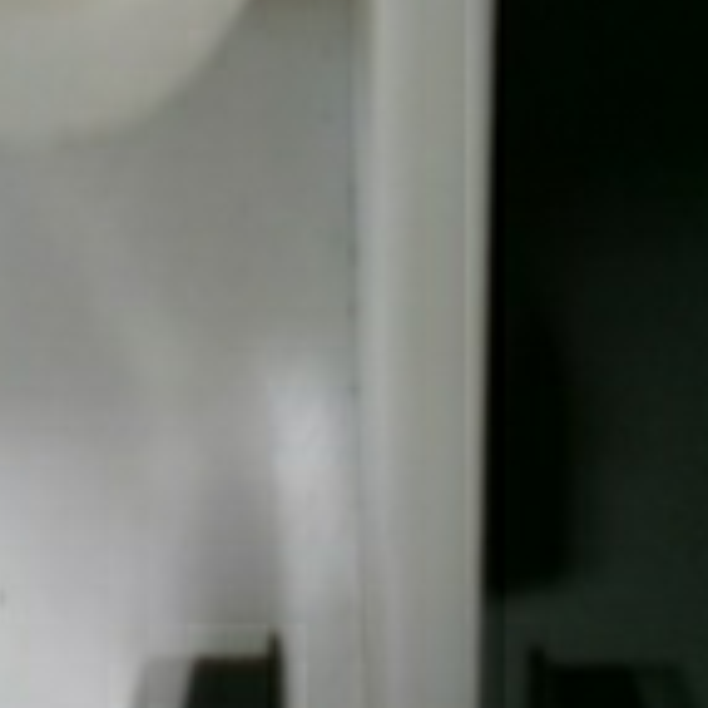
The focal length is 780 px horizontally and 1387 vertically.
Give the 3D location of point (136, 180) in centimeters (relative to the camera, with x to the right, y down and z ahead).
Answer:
(-2.0, -0.9, 7.3)

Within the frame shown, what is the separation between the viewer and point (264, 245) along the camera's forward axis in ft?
0.25

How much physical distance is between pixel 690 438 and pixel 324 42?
0.161 ft

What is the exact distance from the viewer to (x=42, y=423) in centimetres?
7.8

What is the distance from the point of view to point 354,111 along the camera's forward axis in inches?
2.89

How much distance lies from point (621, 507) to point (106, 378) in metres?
0.06

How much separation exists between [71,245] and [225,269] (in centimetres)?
1.4

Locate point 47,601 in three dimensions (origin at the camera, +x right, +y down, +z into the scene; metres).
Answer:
(-0.032, 0.015, 0.084)

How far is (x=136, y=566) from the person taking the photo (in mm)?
83

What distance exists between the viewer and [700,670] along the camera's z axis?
9.7 centimetres

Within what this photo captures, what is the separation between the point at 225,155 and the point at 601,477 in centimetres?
4.7

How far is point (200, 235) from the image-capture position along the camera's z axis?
75mm

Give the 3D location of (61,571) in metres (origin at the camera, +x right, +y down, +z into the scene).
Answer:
(-0.031, 0.013, 0.083)

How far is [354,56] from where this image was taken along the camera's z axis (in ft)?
0.24

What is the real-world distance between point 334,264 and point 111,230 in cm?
2.1

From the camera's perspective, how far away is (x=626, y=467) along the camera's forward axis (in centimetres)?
8.9

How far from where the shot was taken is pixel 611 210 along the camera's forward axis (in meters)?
0.08
